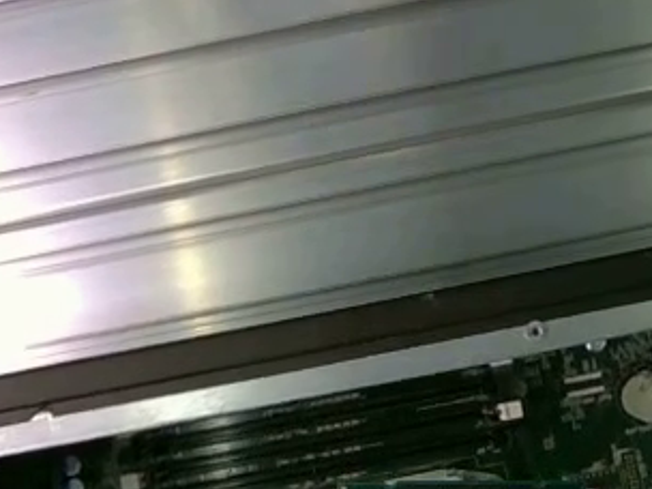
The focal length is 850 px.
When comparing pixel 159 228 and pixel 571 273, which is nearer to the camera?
pixel 571 273

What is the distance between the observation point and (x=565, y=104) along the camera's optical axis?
0.372 meters

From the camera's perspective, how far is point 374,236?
378 millimetres

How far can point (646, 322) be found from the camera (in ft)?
0.620

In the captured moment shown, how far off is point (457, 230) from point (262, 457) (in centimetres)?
12.7

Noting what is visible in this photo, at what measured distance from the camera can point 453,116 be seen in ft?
1.240

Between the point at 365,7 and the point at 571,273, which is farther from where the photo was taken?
the point at 365,7

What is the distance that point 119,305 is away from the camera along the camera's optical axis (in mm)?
390

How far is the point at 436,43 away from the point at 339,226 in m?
0.093

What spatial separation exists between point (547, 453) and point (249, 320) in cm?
14.1

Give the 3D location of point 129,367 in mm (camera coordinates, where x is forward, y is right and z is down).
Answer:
(200, -45, 28)

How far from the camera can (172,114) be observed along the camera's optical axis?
39.4cm

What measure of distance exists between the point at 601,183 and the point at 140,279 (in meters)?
0.210

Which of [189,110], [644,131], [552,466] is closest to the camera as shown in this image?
[552,466]

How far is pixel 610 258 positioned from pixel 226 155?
230mm

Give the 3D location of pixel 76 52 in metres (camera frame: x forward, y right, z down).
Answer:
(0.402, -0.115, -0.089)

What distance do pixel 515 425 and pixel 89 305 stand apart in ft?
0.641

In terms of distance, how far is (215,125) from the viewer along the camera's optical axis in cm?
39.1

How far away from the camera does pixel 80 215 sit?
1.296 ft

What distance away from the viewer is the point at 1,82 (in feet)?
1.330

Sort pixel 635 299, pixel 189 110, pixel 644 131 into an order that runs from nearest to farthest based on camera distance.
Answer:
1. pixel 635 299
2. pixel 644 131
3. pixel 189 110

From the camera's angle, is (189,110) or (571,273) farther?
(189,110)

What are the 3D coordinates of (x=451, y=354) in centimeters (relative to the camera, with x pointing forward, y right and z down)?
(19.2, 2.9, 2.5)
